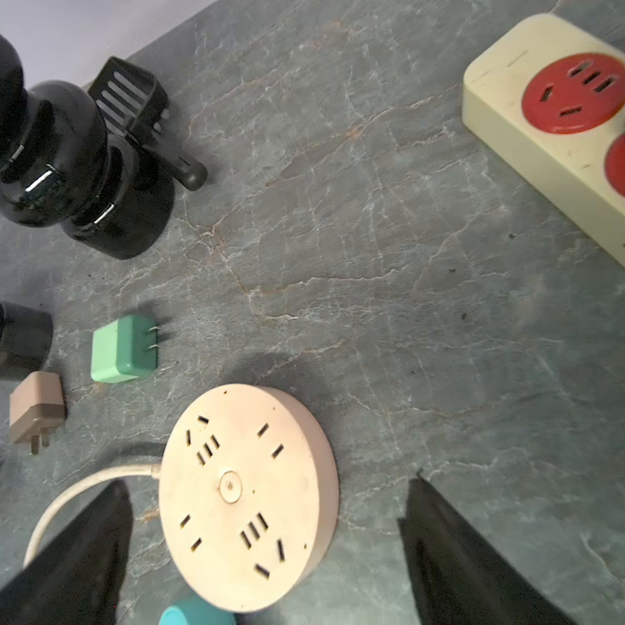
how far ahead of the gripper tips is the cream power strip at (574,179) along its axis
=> Something like 0.096m.
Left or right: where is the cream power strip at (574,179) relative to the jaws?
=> Looks like right.
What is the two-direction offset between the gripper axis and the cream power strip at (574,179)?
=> Go 0.133m to the right and 0.065m up.
